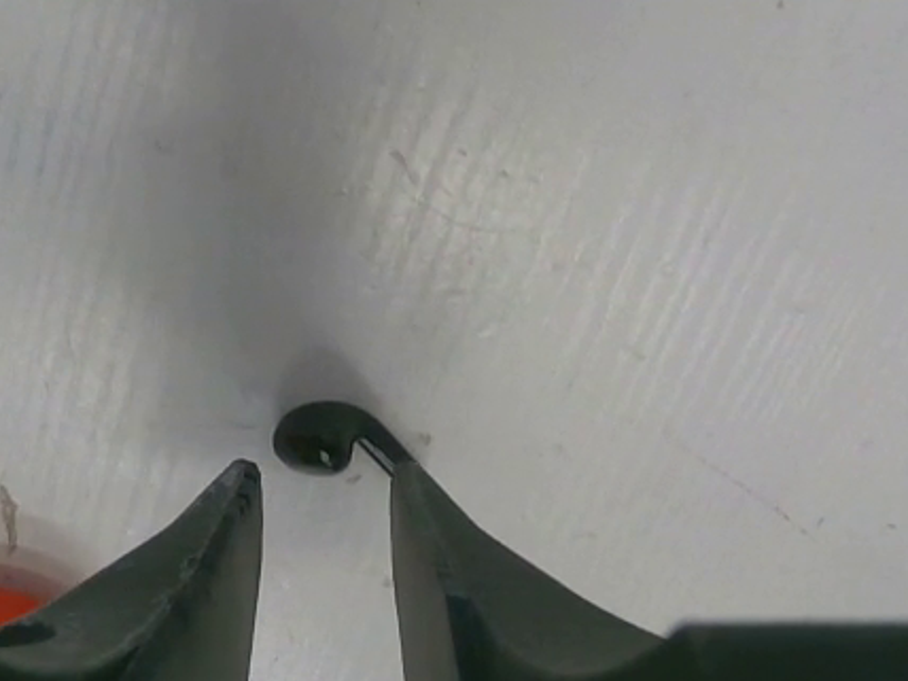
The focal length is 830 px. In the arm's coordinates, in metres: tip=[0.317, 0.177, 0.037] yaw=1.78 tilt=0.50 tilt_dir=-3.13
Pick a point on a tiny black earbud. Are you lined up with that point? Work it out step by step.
Tiny black earbud: pixel (325, 438)
Where the gripper would land: (319, 442)
Gap right in the picture ≈ 0.001 m
Gap up in the picture ≈ 0.002 m
Picture right, in the arm's axes = (cos(yaw), sin(yaw)) = (cos(1.78), sin(1.78)) = (-0.208, 0.978)
Picture up, in the arm's axes = (-sin(yaw), cos(yaw)) = (-0.978, -0.208)
Move = gap right × picture right + gap up × picture up = 0.001 × (-0.208, 0.978) + 0.002 × (-0.978, -0.208) = (-0.002, 0.001) m
New position = tip + move = (0.317, 0.177) + (-0.002, 0.001) = (0.315, 0.178) m
Length of the move = √((-0.002)² + 0.001²) = 0.002 m
Lined up (within 0.02 m)? 0.002 < 0.02, so yes
